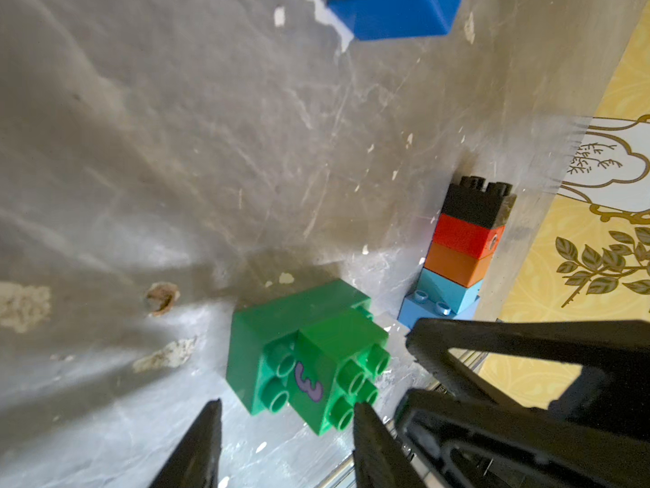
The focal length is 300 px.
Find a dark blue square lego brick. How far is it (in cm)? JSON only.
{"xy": [381, 11], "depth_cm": 8.5}
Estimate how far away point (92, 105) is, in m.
0.06
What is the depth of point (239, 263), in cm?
10.5
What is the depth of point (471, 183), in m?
0.19
